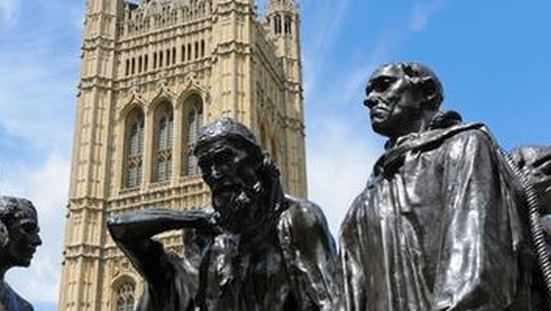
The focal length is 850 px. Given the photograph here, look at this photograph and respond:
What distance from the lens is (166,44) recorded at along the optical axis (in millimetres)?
45628

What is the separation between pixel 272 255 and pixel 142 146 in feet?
137

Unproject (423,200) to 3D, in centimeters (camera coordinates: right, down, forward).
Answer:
(39, 12, 228)

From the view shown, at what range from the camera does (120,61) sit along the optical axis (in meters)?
46.0

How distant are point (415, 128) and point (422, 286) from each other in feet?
1.84

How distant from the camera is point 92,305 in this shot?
40.1 meters

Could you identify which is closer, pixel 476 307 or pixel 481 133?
pixel 476 307

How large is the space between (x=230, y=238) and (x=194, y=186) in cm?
3813

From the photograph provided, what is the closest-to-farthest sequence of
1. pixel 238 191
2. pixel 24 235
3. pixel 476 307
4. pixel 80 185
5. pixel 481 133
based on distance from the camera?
pixel 476 307
pixel 481 133
pixel 238 191
pixel 24 235
pixel 80 185

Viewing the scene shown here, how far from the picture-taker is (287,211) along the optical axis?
301 cm

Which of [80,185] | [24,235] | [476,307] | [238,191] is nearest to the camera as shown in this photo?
[476,307]

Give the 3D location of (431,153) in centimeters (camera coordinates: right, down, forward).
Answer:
(42, 0, 232)

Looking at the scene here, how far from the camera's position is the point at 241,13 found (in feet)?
144

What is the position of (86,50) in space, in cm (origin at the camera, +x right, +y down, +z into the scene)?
(-1029, -570, 4599)

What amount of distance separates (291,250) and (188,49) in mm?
42999

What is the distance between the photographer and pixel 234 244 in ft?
10.0

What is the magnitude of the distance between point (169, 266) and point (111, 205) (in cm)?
4021

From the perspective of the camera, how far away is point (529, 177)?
7.99ft

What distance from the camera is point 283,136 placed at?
1903 inches

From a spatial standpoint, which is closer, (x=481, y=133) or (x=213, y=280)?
(x=481, y=133)

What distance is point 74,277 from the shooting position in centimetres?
4046

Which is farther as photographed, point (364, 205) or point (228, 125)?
point (228, 125)

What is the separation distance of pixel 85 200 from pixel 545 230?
135 feet
